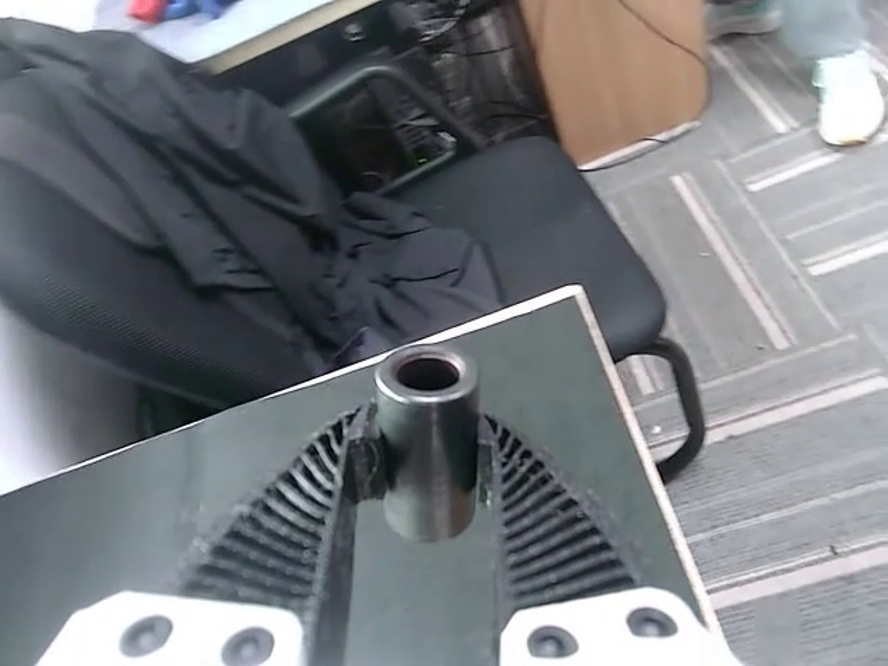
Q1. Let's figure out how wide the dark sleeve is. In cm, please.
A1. about 1.9 cm

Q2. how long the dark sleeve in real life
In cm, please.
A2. about 4.3 cm

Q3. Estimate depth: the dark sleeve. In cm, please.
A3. about 12.0 cm

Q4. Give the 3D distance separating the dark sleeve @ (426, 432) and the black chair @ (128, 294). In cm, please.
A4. about 57.3 cm

